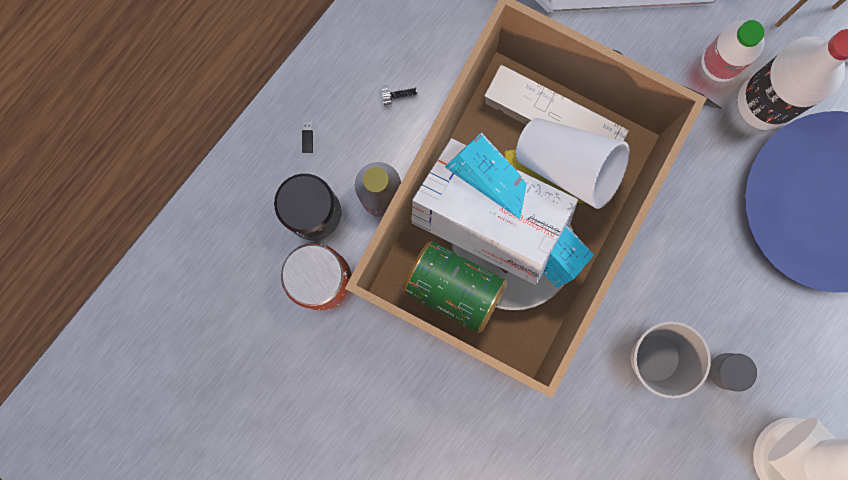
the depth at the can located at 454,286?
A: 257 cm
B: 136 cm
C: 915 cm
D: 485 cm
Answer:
B: 136 cm
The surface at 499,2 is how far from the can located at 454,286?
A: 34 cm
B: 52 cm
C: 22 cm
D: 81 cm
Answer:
A: 34 cm
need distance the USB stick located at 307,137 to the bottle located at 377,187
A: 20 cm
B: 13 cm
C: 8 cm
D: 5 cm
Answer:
A: 20 cm
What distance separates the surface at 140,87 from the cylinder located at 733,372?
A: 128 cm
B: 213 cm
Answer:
A: 128 cm
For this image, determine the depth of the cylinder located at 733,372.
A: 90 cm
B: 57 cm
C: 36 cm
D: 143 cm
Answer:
D: 143 cm
